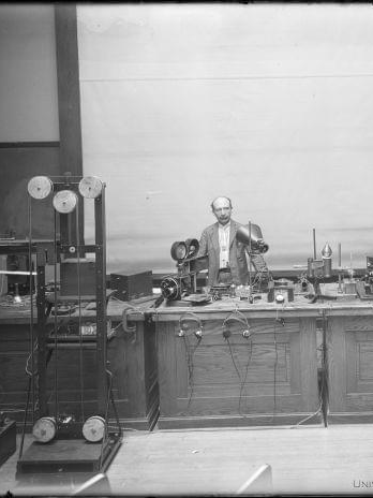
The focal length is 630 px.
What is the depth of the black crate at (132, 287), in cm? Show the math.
Edges: (108, 287), (153, 283)
Actual size: about 36.6 cm
Size in pixels = sqrt((153 - 108)^2 + (287 - 283)^2) = 45 px
Distance = focal length * actual size / size in pixels = 630 * 36.6 / 45 = 512.4 cm
